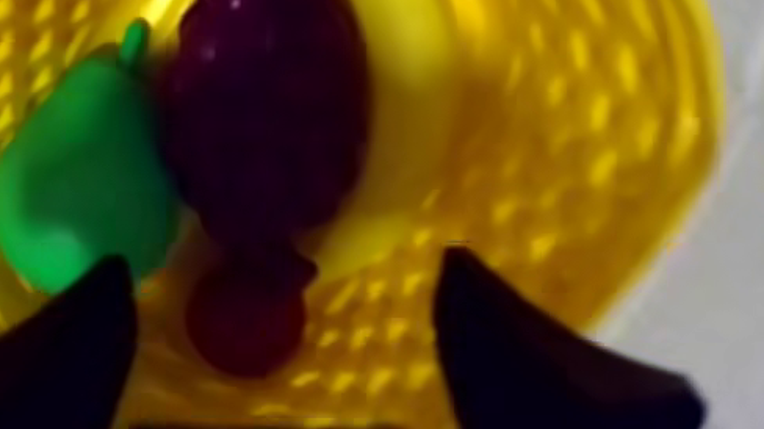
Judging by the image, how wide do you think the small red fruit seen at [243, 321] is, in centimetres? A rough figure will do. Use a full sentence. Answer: The physical width of the small red fruit seen at [243, 321] comes out to 4 centimetres.
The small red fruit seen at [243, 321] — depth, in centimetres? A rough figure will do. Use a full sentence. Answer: The estimated depth of the small red fruit seen at [243, 321] from the camera is 20 centimetres.
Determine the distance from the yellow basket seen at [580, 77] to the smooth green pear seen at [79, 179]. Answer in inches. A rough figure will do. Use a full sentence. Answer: The actual distance between the yellow basket seen at [580, 77] and the smooth green pear seen at [79, 179] is close to 6 inches.
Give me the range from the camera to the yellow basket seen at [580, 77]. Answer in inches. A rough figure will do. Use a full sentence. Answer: The yellow basket seen at [580, 77] sits 7 inches from the camera.
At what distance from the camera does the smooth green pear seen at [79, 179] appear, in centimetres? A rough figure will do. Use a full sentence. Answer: The z-distance from the camera to the smooth green pear seen at [79, 179] is 17 centimetres.
